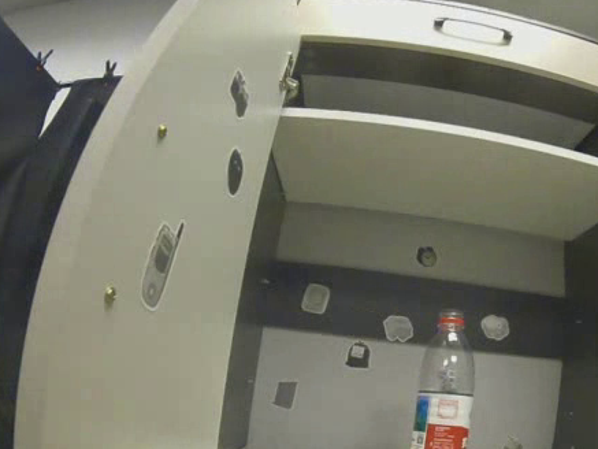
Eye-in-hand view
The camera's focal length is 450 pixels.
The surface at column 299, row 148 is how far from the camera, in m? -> 0.583 m
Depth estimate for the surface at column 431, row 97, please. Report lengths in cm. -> 65.4 cm
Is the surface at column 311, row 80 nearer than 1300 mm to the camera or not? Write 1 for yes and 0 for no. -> 1
